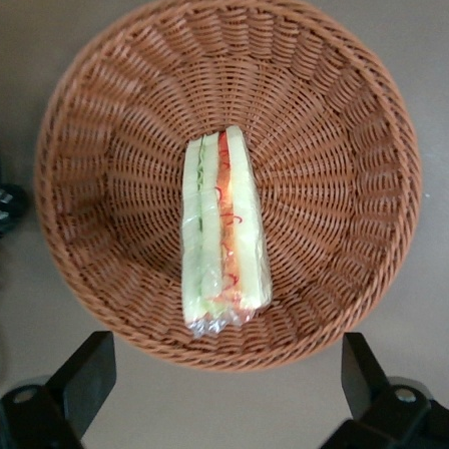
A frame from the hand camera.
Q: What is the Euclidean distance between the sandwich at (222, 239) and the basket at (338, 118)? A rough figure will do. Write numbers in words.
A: Fifteen centimetres.
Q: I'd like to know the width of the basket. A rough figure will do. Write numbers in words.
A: Twenty-nine centimetres.
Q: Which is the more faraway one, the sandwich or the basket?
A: The basket.
